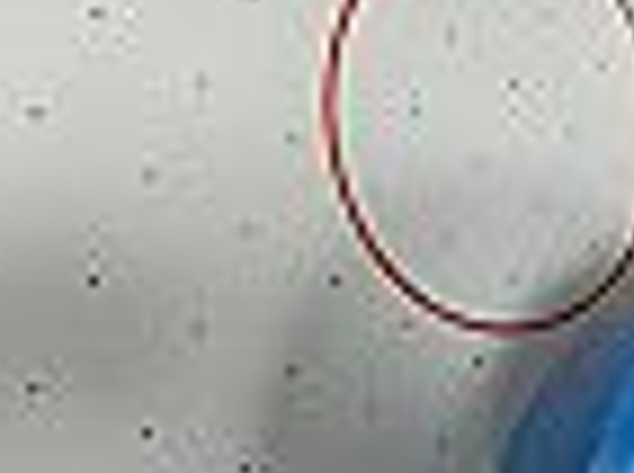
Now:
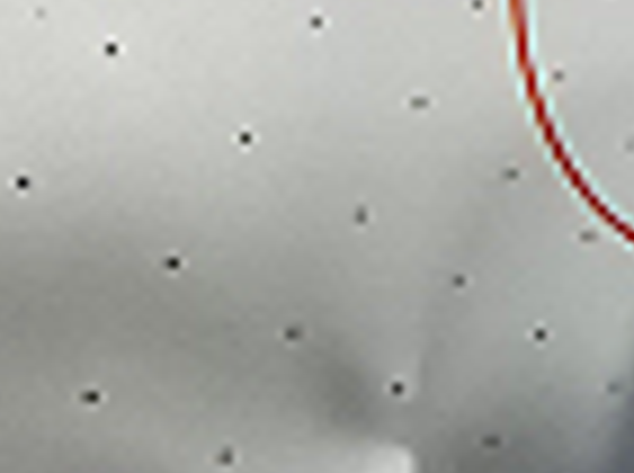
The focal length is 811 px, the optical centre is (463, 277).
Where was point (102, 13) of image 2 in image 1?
out of view
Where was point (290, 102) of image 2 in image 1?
[130, 245]
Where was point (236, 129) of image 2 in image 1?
[84, 273]
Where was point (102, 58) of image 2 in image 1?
out of view
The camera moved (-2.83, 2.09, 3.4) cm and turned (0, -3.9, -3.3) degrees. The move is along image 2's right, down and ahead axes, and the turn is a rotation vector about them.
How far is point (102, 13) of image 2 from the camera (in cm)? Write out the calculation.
In image 1: out of view, so can't triangulate
Depth ≈ 12.9 cm
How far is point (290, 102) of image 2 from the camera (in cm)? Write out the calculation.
In image 1: (130, 245)
Lens distortion: small
Corrected for the turn = (130, 245) rotated by (0, 3.9, 3.3) degrees = (195, 229)
Shift in y = 229 − 102 = 127 px
Pixels from centre = 229 − 277 = -48 px
Depth = (focal length × move down − pixels from centre × move ahead) ÷ shift = (811 × 2.09 − (-48) × 3.4) ÷ 127 = (1694.99 − (-163.2)) ÷ 127 = 1858.19 ÷ 127 = 14.6 cm
